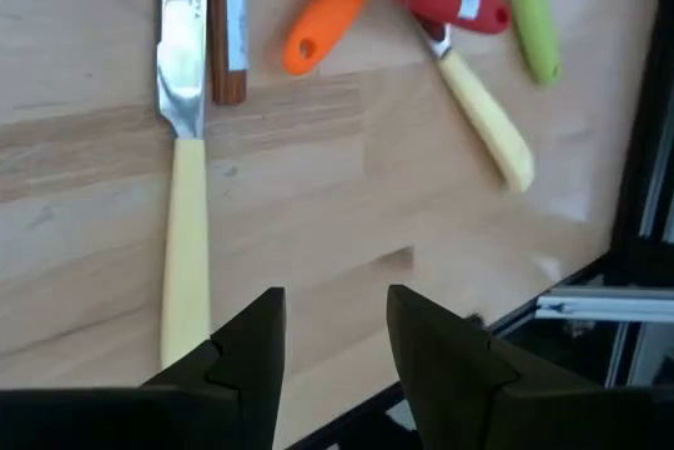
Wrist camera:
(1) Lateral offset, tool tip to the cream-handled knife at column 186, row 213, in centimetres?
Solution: 5.1cm to the left
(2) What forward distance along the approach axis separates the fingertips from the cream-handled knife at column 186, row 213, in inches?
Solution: 1.9in
